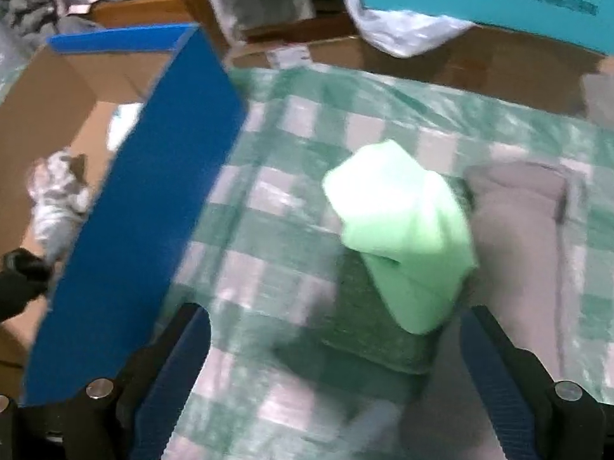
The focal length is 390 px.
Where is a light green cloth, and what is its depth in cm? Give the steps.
Position in the image: (401, 215)
Edge pixels: (364, 261), (456, 199)
Size in pixels = sqrt((456 - 364)^2 + (261 - 199)^2) = 111 px
Real size ≈ 7.3 cm
Distance = focal length * real size / size in pixels = 390 * 7.3 / 111 = 25.6 cm
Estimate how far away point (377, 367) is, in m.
0.240
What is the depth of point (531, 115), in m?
0.280
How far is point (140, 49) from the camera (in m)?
0.271
